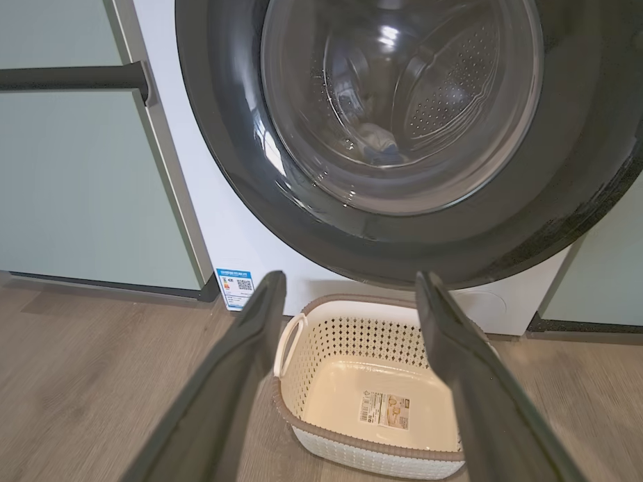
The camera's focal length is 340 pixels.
From the viewpoint of this photo, the drum located at <459, 103> is 39.3 cm away.
The Euclidean distance from the spot at pixel <471, 143> to the spot at pixel <366, 262> measures 21.3 cm.
Measured point to point, the spot at pixel <13, 351> and the drum located at <459, 103> are 93.8 cm apart.
The vector from the spot at pixel <398, 32> to the spot at pixel <90, 196> has a length of 53.8 cm.
